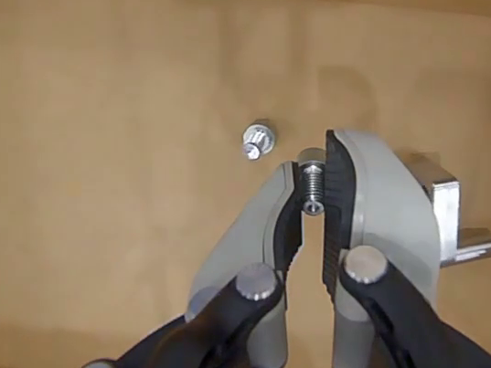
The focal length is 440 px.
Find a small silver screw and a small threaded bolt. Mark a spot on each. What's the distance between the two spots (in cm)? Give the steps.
Small silver screw: pixel (260, 140), depth ≈ 16.1 cm
Small threaded bolt: pixel (312, 160), depth ≈ 12.8 cm
Offset in the image plane ≈ 2.0 cm
Depth offset = 16.1 - 12.8 = 3.3 cm
Straight-line distance = sqrt(offset in the image plane^2 + depth offset^2) = sqrt(2.0^2 + 3.3^2) = 3.9 cm
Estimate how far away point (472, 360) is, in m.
0.076
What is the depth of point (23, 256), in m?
0.194
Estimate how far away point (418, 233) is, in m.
0.103
